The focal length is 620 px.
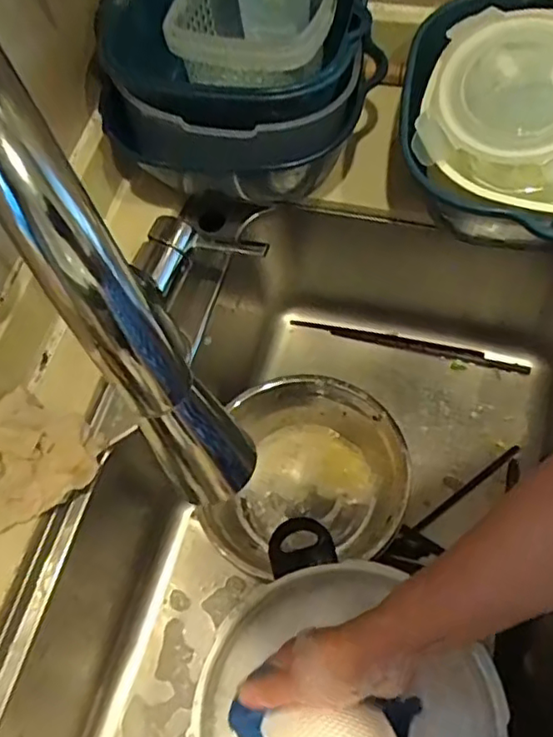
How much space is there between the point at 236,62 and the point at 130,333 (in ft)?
1.213

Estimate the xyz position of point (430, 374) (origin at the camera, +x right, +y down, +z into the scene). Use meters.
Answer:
(0.181, 0.007, 0.725)

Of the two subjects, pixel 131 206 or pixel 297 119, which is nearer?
pixel 297 119

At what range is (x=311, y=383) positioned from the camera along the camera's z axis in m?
0.662

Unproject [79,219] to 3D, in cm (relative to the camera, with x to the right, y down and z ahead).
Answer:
(-6.2, -4.7, 20.0)

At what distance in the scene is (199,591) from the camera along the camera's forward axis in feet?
2.160

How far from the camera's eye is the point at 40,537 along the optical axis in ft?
1.646

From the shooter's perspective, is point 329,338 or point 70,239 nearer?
point 70,239

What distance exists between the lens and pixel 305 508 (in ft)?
2.173

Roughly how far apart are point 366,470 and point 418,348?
166mm

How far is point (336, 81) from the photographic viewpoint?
1.671ft

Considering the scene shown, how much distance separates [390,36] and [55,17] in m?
0.316

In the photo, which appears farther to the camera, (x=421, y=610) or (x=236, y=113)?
(x=236, y=113)

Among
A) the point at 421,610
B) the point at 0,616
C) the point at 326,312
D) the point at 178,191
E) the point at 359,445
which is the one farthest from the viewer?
the point at 326,312

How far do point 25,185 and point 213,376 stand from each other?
0.513m

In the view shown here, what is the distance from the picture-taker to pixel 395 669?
0.397 m

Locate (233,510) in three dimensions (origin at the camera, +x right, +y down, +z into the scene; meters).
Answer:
(-0.046, 0.153, 0.660)

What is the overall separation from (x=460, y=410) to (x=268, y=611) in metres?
0.329

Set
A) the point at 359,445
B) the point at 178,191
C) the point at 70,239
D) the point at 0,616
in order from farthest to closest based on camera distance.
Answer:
the point at 359,445 > the point at 178,191 > the point at 0,616 > the point at 70,239

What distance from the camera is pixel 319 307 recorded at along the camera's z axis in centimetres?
75.9

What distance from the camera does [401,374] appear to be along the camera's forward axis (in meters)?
0.725

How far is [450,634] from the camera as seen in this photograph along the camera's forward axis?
38.1 cm

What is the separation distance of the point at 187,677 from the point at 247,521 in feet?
0.543
